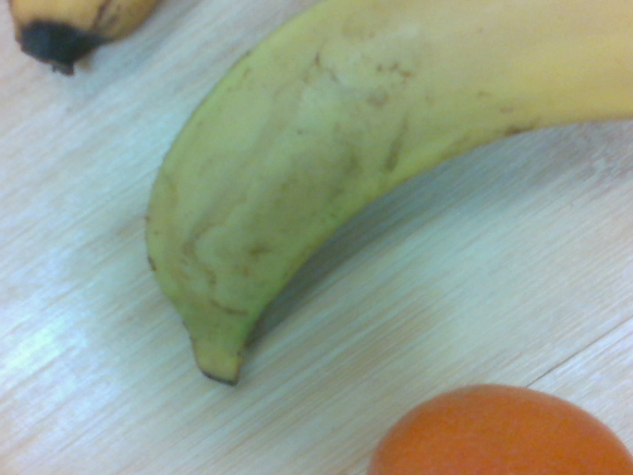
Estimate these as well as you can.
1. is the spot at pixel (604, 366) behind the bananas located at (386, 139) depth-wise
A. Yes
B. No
A
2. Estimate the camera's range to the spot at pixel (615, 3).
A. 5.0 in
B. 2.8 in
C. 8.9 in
A
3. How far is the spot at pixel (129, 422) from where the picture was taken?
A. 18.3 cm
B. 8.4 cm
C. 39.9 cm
A
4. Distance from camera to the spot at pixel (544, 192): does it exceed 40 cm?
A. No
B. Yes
A
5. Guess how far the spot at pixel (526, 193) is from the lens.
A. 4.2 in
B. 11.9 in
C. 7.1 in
C
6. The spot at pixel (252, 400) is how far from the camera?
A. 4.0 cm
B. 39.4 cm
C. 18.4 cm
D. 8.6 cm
C
